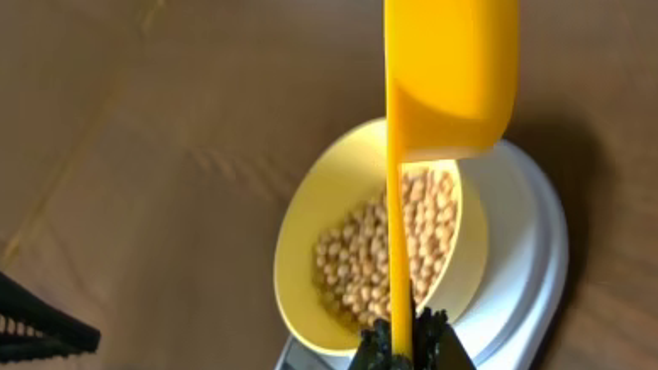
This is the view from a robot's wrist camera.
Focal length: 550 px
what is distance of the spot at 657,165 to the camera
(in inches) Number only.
10.1
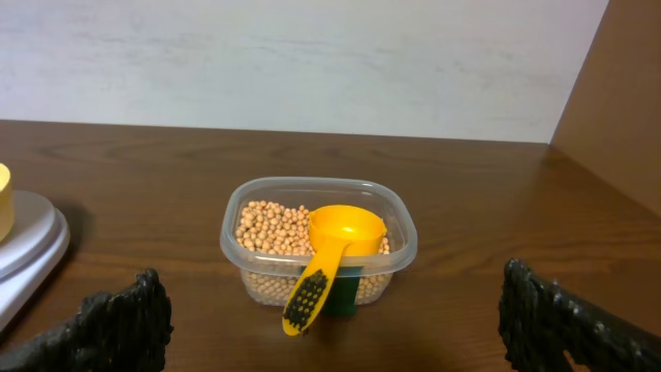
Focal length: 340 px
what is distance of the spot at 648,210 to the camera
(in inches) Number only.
19.9
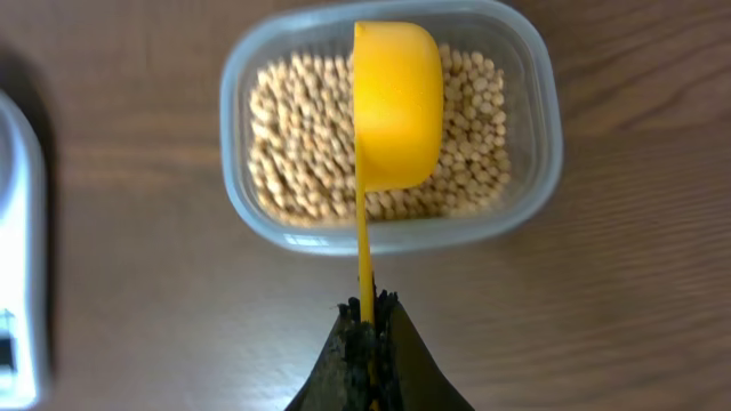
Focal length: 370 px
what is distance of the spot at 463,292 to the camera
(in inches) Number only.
9.3
